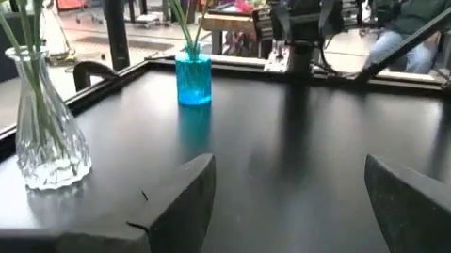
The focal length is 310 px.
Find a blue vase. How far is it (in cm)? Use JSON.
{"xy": [192, 61], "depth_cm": 53.2}
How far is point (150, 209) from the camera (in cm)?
6.6
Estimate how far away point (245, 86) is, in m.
0.67
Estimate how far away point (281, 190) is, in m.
0.36
